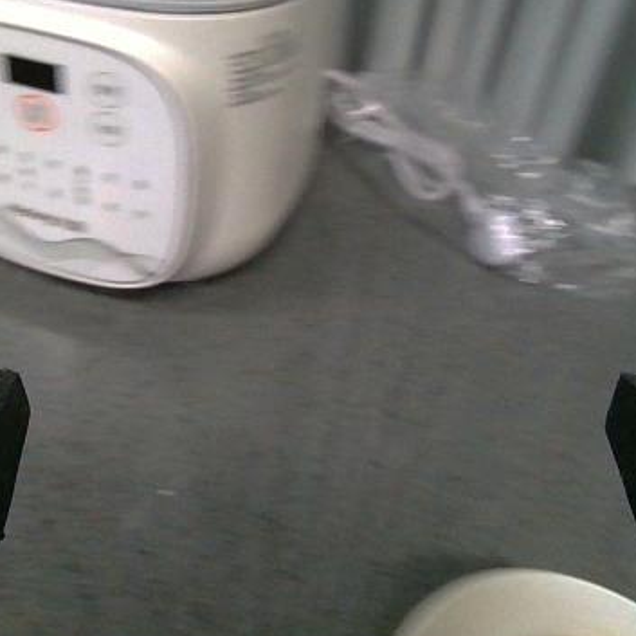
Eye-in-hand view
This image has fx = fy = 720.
Find the gripper displacement, left-right and up-down in the camera view, that aligns it with the white bowl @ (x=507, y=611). Report lengths in m. A rough figure will do. Positive means right and up. [0.08, -0.15]
Suppose you drive the end effector forward by 0.027 metres. Would you still come up short of the white bowl? True or false? true
